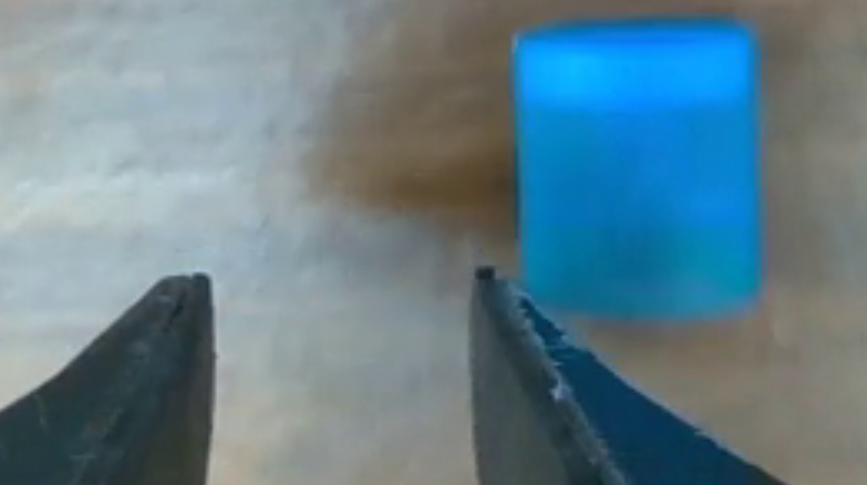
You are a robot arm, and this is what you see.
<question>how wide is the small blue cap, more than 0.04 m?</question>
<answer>No</answer>
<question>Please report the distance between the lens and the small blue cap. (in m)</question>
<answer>Around 0.142 m.</answer>
